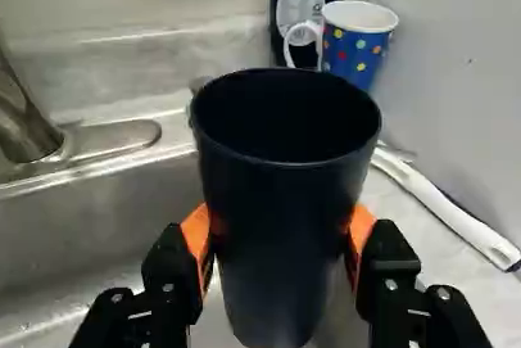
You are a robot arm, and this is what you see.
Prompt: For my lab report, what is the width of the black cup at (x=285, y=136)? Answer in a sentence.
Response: It measures about 6.6cm.

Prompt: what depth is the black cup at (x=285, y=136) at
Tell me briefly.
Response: Roughly 17.9cm.

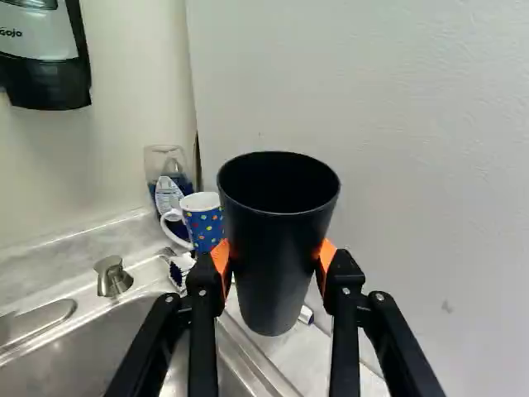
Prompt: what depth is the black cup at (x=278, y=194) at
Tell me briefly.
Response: Roughly 17.8cm.

